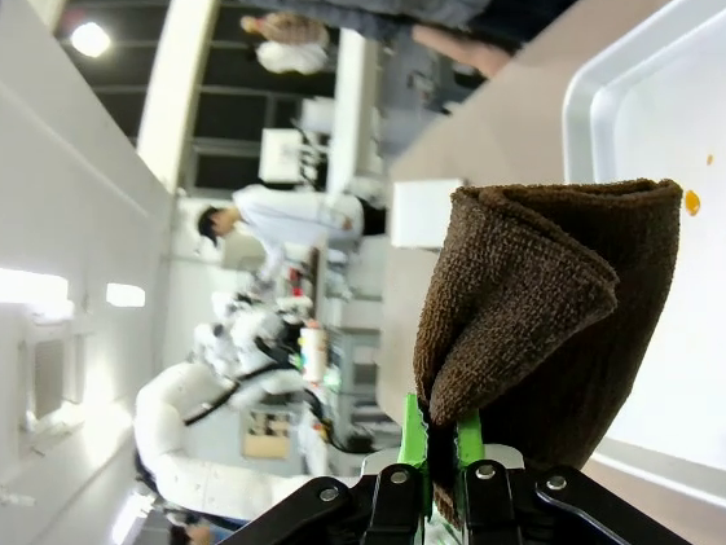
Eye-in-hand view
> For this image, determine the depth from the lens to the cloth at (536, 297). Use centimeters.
11.2 centimeters
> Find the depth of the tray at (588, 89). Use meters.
0.402 meters
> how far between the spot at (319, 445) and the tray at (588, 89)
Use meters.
2.367 meters
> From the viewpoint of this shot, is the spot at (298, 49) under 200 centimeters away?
no
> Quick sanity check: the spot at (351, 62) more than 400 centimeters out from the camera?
no
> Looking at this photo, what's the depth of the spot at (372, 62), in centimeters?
192.2 centimeters
